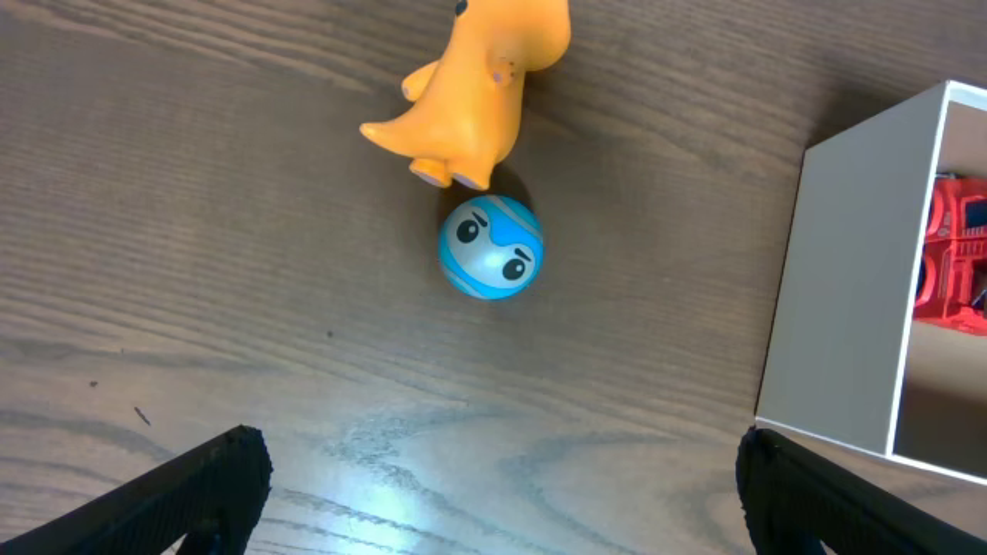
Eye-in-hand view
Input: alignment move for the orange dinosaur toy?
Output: 22 mm left, then 25 mm up
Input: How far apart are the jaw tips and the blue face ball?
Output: 168 mm
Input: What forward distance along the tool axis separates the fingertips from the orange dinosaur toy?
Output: 199 mm
